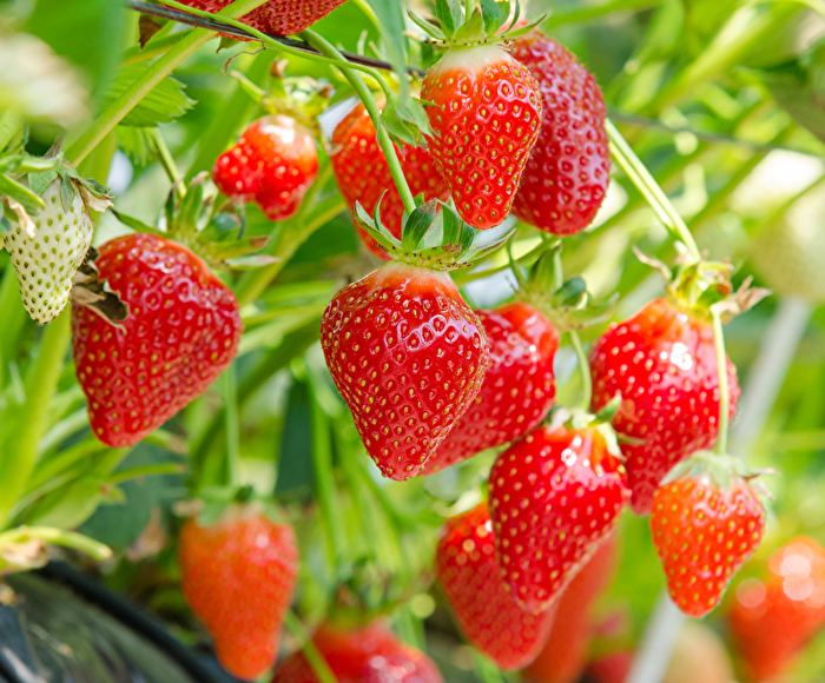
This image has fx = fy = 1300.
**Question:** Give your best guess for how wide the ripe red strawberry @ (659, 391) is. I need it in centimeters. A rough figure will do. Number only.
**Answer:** 4

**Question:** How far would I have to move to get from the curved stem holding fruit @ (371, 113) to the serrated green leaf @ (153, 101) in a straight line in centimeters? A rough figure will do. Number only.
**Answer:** 6

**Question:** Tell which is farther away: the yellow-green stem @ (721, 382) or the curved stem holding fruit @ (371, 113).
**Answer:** yellow-green stem

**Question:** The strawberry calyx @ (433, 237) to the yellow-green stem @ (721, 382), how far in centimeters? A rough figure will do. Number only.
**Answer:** 9

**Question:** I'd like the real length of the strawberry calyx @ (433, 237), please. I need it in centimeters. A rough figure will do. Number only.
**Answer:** 3

